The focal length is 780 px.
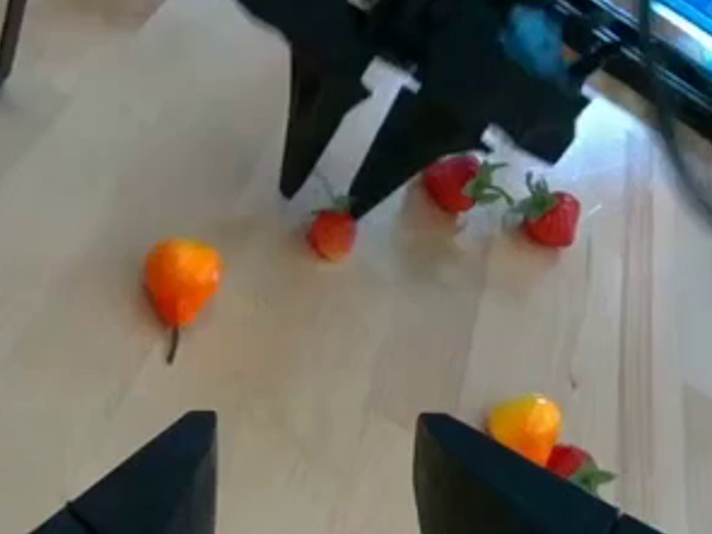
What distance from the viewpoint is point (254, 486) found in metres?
0.302

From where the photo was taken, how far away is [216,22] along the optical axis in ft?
1.520

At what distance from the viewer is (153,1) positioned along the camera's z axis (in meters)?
0.445

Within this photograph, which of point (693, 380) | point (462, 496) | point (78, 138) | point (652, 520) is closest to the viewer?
point (462, 496)

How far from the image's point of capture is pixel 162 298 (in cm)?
31.5

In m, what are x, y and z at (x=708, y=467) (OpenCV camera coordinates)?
(0.192, 0.112, 0.458)

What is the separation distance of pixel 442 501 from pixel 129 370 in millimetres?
231

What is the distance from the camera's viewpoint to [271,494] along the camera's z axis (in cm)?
30.4

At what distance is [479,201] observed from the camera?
468 millimetres

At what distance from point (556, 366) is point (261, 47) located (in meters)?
0.249

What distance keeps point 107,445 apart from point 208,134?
0.185m

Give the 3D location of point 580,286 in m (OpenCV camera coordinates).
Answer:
(0.132, 0.012, 0.495)

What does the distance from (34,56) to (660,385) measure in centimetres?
39.0

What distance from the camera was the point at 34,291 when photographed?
29.9 cm

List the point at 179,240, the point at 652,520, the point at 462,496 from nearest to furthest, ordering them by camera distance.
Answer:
1. the point at 462,496
2. the point at 179,240
3. the point at 652,520

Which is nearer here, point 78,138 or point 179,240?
point 179,240

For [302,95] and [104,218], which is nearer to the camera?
[104,218]

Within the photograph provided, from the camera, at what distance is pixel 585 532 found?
7.3 cm

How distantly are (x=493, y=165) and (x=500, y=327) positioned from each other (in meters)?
0.093

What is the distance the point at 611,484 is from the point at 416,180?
19.6cm

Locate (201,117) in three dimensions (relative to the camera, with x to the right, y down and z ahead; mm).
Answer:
(-82, -79, 409)

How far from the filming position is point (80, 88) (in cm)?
37.6

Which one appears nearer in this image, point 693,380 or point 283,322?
point 283,322
